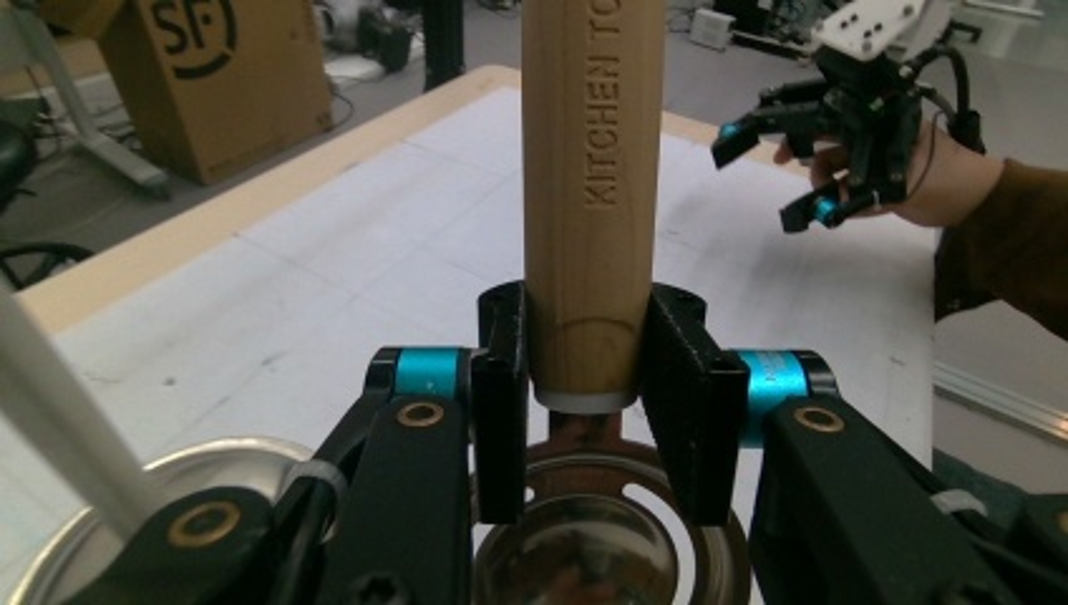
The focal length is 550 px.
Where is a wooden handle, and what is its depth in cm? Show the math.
Location: (590, 39)
Edges: (525, 206), (653, 206)
Apparent span = 653 - 525 = 128 px
Actual span ≈ 2.1 cm
Distance = focal length · actual span / apparent span = 550 · 2.1 / 128 = 9.0 cm
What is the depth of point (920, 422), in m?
0.348
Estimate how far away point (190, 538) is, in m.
0.052
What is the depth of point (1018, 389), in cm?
142.8
